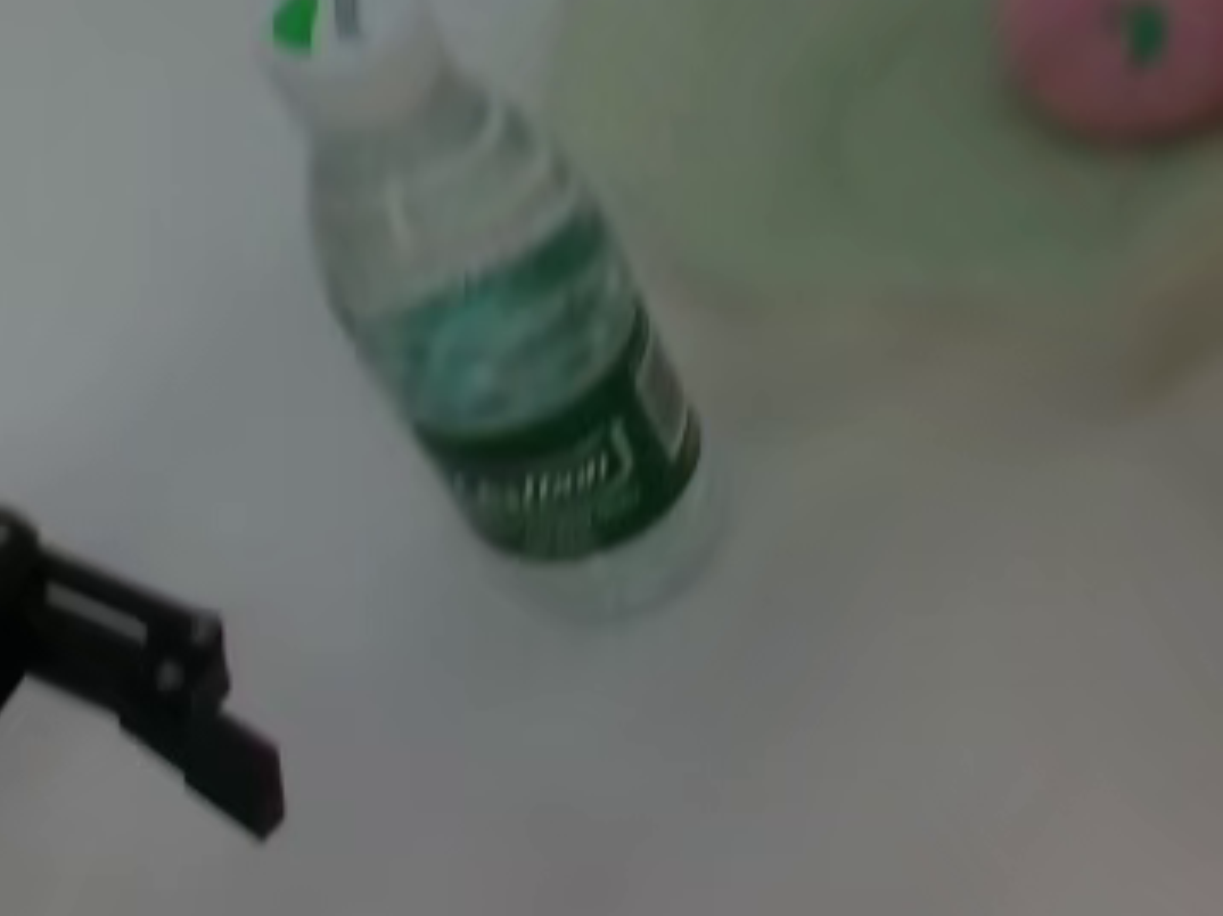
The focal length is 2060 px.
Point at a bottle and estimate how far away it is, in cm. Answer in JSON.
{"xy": [483, 295], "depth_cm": 39.9}
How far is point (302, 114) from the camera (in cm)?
38.0
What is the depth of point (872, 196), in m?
0.536
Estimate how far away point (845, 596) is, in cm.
46.3
